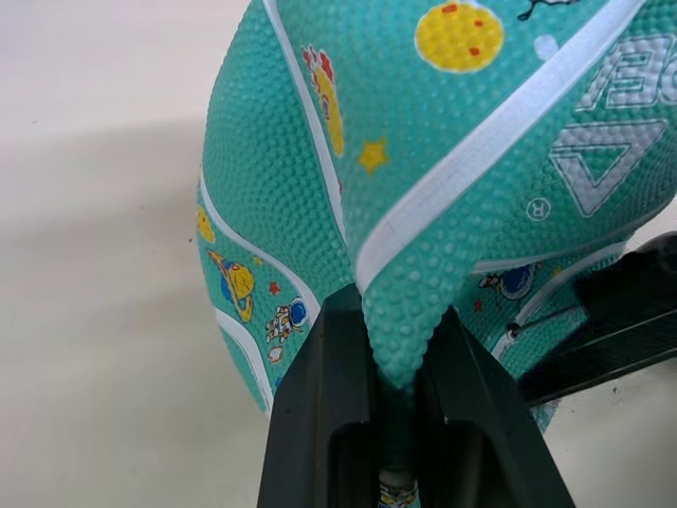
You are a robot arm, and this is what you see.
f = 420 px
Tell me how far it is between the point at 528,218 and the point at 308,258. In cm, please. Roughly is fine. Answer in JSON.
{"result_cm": 5}
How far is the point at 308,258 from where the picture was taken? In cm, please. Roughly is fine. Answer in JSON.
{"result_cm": 11}
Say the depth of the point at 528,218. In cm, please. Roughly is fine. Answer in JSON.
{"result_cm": 9}
